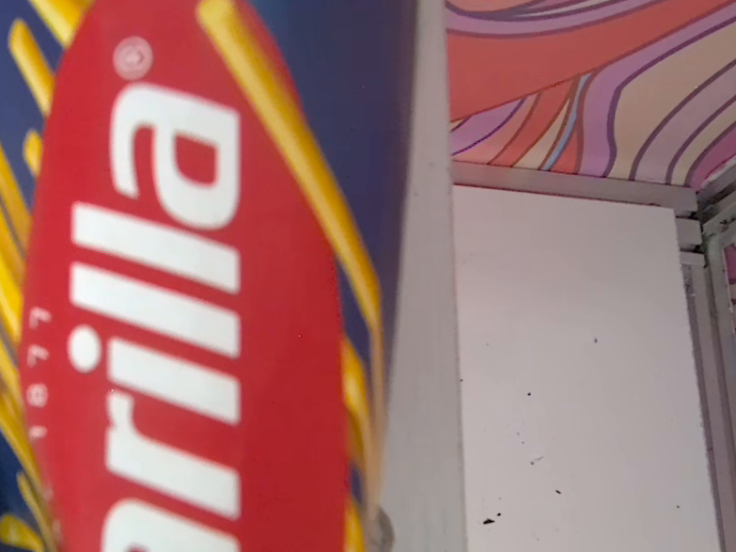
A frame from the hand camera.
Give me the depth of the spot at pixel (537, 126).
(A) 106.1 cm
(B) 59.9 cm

(B)

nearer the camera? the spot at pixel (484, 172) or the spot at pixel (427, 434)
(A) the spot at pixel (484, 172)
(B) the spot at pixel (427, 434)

(B)

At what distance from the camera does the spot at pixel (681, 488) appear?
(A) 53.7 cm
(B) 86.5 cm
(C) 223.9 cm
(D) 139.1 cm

(A)

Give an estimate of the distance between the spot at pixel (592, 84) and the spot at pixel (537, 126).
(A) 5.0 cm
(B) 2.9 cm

(A)

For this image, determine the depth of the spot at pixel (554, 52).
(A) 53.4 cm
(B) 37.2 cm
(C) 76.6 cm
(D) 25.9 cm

(A)

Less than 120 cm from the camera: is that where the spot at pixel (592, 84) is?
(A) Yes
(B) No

(A)

